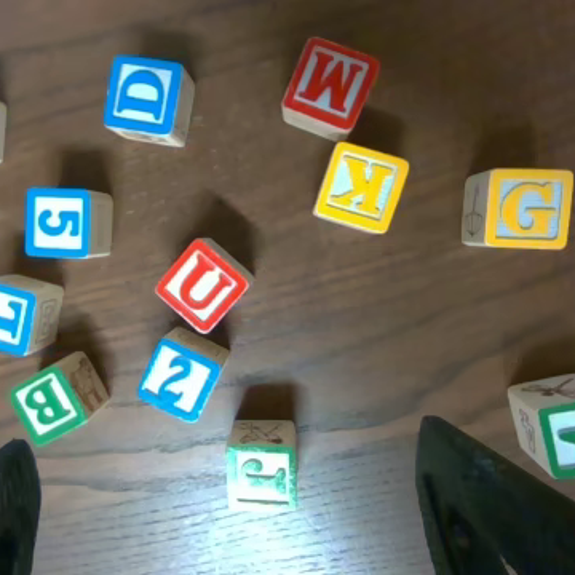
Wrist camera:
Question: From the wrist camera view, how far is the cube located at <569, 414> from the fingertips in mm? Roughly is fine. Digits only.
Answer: 179

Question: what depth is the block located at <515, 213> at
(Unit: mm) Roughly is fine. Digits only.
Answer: 199

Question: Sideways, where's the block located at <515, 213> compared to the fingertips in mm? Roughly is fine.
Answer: 117 to the right

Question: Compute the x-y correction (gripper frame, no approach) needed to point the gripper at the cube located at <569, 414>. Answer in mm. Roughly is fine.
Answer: 141 to the right, 60 down

